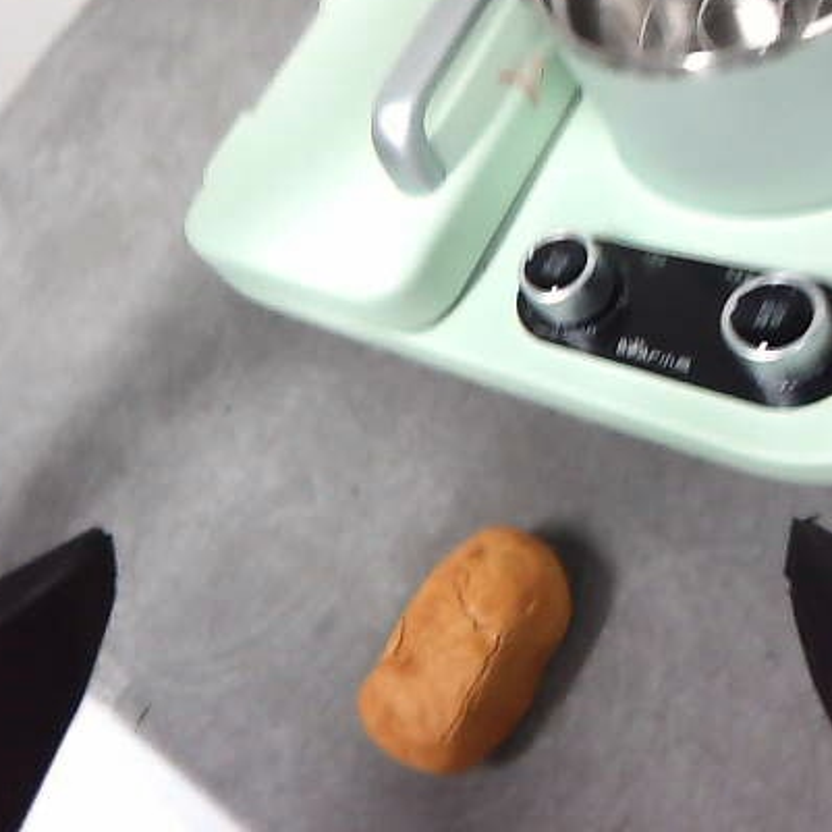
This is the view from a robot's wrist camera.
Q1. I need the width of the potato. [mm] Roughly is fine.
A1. 56 millimetres

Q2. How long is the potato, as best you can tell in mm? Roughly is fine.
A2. 91 millimetres

